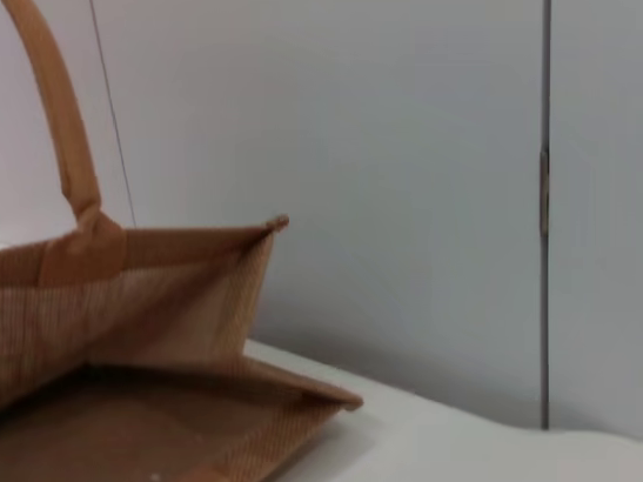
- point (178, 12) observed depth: 0.535 meters.
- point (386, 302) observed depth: 0.502 meters.
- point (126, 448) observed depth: 0.454 meters.
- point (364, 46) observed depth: 0.432 meters.
